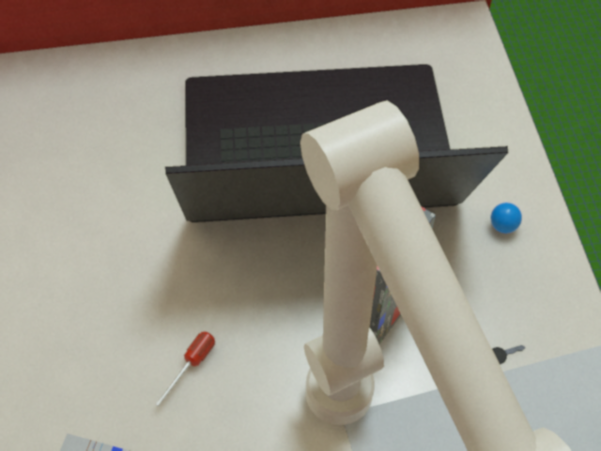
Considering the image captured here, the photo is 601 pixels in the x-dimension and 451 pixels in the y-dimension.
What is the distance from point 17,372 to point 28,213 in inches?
8.73

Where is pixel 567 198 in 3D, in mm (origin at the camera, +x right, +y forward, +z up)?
(702, 2207, 70)

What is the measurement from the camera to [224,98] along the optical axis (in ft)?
3.90

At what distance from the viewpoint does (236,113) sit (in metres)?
1.17

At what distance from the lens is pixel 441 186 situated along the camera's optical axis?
3.293 feet

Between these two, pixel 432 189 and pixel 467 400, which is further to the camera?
pixel 432 189

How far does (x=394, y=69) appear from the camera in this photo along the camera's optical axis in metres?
1.22

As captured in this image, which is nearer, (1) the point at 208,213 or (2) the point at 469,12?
(1) the point at 208,213

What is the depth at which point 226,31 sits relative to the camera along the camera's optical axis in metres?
1.27

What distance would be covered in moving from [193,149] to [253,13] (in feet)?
0.84

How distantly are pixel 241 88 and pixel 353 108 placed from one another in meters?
0.16

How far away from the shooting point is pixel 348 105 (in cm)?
118.2

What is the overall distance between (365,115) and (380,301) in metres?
0.34

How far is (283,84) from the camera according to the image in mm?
1203

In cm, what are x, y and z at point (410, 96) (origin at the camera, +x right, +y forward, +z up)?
(15.7, 119.2, 18.3)

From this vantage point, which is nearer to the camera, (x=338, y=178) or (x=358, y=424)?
(x=338, y=178)

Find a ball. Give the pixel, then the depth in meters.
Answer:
[506, 217], 1.055 meters

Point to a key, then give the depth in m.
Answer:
(505, 352), 0.993 m

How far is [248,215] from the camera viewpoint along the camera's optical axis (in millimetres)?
1078
